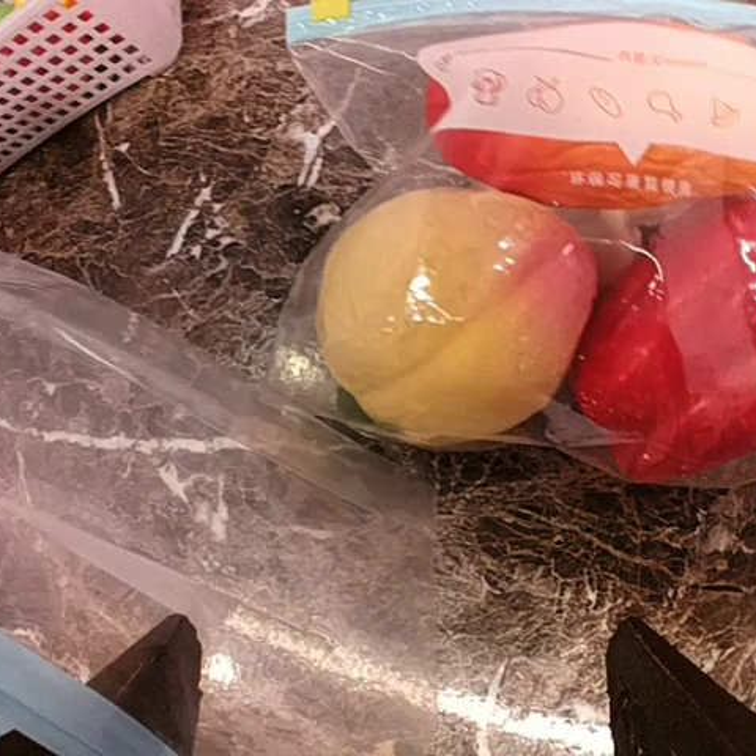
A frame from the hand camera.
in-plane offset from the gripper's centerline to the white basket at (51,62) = Left: 18.1 cm / up: 14.6 cm
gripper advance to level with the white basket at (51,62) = 19.0 cm
